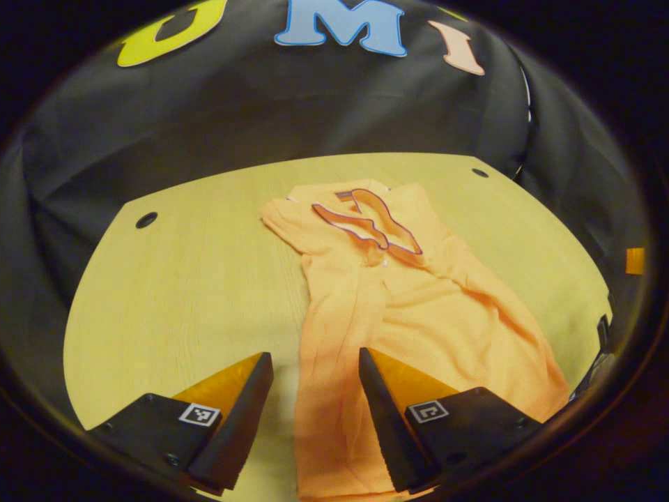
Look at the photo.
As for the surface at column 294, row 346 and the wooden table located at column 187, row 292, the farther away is the wooden table located at column 187, row 292.
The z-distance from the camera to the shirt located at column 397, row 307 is 228mm.
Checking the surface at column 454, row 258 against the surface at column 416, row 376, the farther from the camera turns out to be the surface at column 454, row 258.
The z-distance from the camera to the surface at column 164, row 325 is 200mm.
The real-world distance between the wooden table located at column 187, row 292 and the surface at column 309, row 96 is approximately 530mm.
